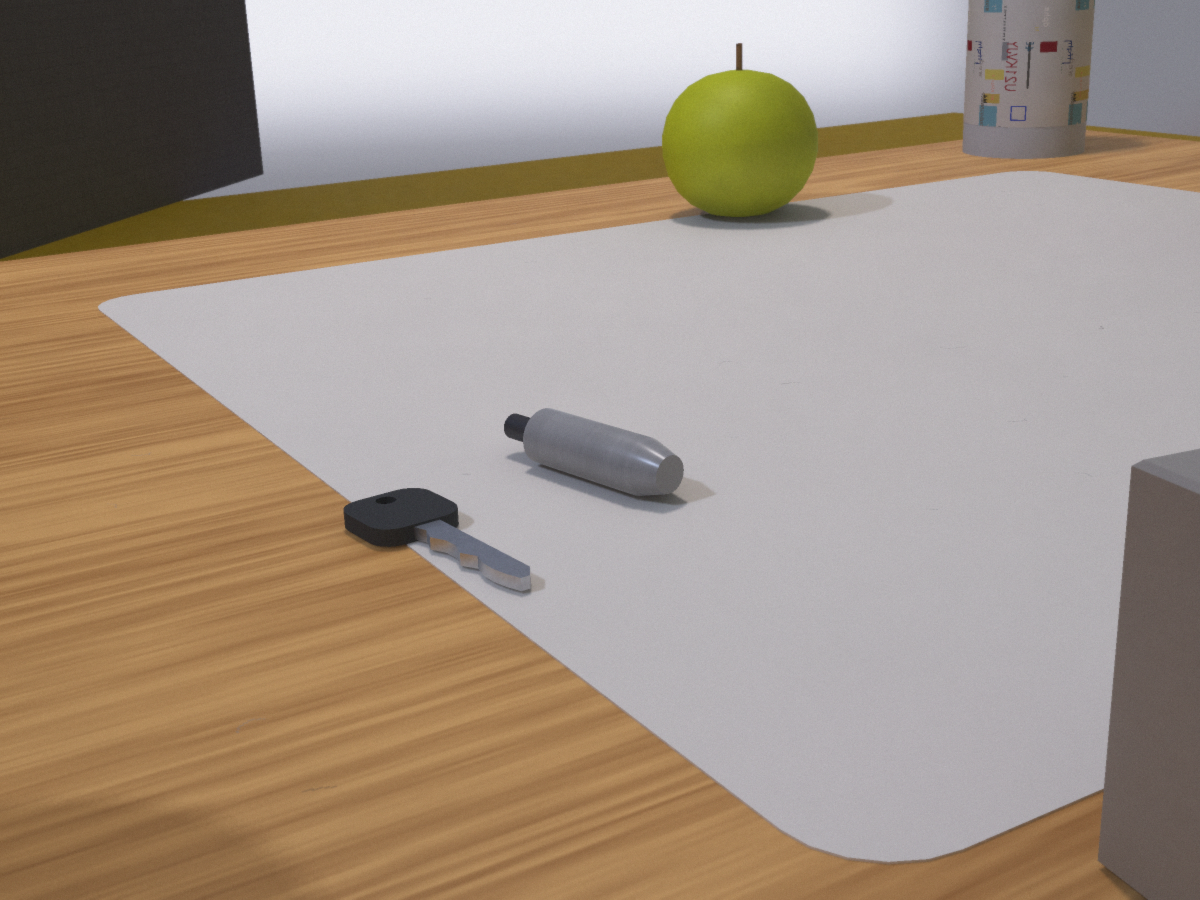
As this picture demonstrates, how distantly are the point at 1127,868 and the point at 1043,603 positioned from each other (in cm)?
7.7

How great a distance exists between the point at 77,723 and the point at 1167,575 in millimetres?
149

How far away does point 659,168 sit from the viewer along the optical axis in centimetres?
509.7

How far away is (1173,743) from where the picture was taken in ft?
0.516

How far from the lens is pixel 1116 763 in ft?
0.546

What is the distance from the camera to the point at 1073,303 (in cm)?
43.4

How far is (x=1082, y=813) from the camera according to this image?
18.3 cm

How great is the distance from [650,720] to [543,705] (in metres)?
0.016

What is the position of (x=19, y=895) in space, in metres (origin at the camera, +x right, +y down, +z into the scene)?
(-0.068, 0.052, 0.174)

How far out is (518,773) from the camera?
197mm

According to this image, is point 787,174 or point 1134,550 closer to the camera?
point 1134,550

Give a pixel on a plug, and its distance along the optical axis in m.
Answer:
[597,452], 0.293 m

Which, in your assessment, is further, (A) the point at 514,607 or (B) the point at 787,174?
(B) the point at 787,174

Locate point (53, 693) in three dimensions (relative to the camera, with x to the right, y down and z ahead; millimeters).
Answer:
(-82, 37, 223)

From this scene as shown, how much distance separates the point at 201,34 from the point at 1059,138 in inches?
179.41

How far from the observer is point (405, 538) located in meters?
0.273

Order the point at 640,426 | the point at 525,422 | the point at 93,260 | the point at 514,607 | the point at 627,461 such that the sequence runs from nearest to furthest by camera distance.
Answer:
1. the point at 514,607
2. the point at 627,461
3. the point at 525,422
4. the point at 640,426
5. the point at 93,260

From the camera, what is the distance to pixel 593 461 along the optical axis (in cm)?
29.4
